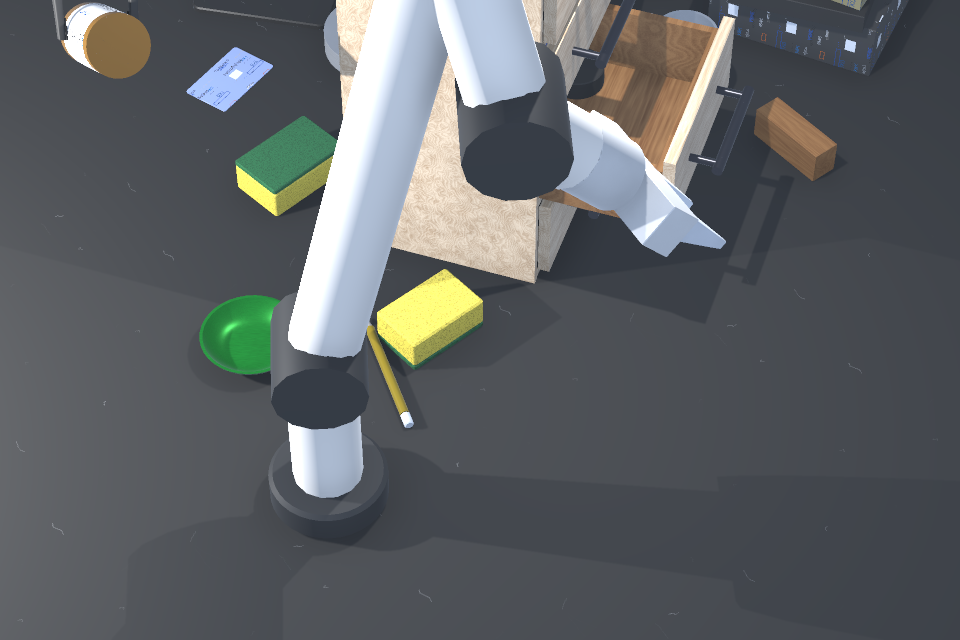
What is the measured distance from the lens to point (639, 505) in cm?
230.8

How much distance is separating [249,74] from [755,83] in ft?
1.795

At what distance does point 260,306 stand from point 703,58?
0.500m

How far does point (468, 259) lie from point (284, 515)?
0.364 metres

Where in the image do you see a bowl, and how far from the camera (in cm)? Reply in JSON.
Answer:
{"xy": [240, 334], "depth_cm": 244.0}

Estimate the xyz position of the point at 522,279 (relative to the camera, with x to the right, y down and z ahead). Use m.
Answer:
(0.043, -0.041, 2.490)

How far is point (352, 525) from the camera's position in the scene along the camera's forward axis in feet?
7.457

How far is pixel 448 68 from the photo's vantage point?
230.3cm

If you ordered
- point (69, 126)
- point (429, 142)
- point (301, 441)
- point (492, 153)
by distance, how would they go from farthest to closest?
point (69, 126) > point (429, 142) > point (301, 441) > point (492, 153)

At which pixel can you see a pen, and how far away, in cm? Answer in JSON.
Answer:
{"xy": [389, 376], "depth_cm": 239.8}

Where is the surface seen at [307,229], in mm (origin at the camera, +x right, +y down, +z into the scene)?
(-177, -93, 2537)

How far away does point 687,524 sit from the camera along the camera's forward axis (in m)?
2.294

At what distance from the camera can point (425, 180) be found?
242.8 cm

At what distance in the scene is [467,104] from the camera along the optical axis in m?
1.862

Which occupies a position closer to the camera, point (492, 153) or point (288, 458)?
point (492, 153)

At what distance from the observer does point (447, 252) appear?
2498 millimetres

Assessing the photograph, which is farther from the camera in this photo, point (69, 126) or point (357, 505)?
point (69, 126)

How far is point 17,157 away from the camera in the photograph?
2.604 metres

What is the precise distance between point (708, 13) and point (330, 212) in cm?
84.4
